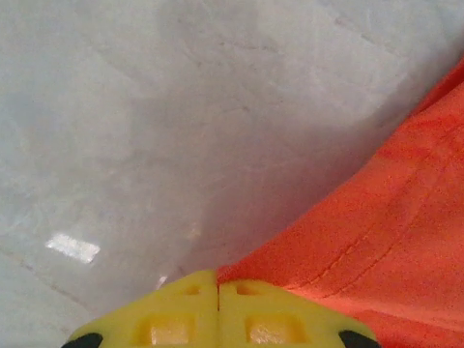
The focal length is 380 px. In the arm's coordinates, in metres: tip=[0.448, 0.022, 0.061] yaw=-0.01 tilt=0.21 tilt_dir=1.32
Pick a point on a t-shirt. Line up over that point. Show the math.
T-shirt: pixel (453, 234)
Where the gripper would land: (212, 222)
Offset right in the image ≈ 0.081 m
Offset up in the image ≈ -0.003 m
Image right, in the arm's axes = (cos(yaw), sin(yaw)) = (cos(-0.01), sin(-0.01)) = (1.000, -0.010)
Image up, in the arm's axes = (-sin(yaw), cos(yaw)) = (0.010, 1.000)
Move = offset right × image right + offset up × image up = 0.081 × (1.000, -0.010) + (-0.003) × (0.010, 1.000) = (0.081, -0.004) m
New position = tip + move = (0.448, 0.022) + (0.081, -0.004) = (0.529, 0.018) m
Distance to move = √(0.081² + (-0.004)²) = 0.081 m
Already lined up (within 0.02 m)? 0.081 ≥ 0.02, so no
